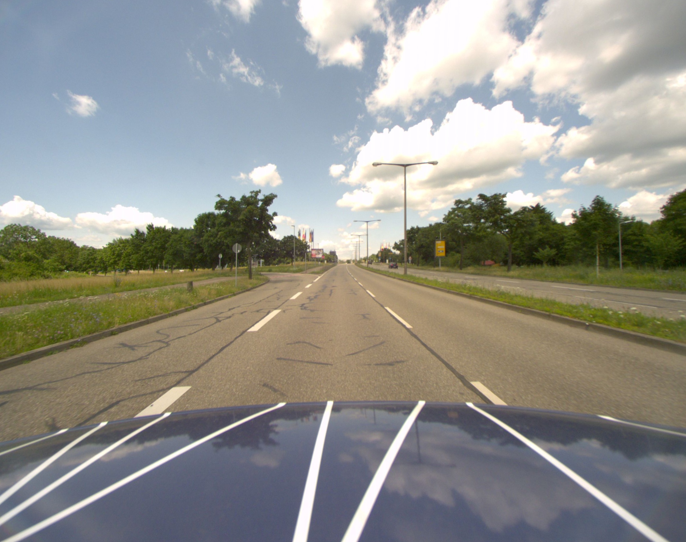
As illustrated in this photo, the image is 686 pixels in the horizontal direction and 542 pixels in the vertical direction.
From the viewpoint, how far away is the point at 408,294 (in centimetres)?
1381

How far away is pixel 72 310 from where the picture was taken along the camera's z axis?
7107 millimetres

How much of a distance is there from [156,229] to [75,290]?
61369mm

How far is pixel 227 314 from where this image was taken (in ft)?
31.0

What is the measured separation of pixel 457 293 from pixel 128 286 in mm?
19387

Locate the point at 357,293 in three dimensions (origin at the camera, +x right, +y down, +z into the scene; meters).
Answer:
(0.76, 1.22, 15.02)

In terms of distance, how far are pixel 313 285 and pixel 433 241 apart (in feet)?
125

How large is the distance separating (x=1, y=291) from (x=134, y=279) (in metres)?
7.21

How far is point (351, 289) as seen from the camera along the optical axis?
1685 centimetres

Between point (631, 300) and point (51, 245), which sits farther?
point (51, 245)

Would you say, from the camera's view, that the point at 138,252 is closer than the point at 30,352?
No

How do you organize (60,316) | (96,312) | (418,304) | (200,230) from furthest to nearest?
(200,230) > (418,304) > (96,312) > (60,316)

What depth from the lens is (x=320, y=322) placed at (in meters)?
7.83

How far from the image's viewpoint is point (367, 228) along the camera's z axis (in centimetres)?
5693

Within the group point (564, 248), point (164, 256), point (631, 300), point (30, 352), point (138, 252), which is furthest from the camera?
point (138, 252)

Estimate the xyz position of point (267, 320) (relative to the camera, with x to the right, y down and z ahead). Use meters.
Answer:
(-2.33, 1.53, 8.24)

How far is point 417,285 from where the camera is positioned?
17603mm

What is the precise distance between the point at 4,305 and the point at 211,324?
10.3 meters

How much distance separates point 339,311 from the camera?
380 inches

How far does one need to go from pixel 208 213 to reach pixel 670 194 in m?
66.2

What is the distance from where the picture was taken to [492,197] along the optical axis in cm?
2998

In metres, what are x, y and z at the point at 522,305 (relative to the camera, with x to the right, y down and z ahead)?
(5.44, 1.06, 8.54)
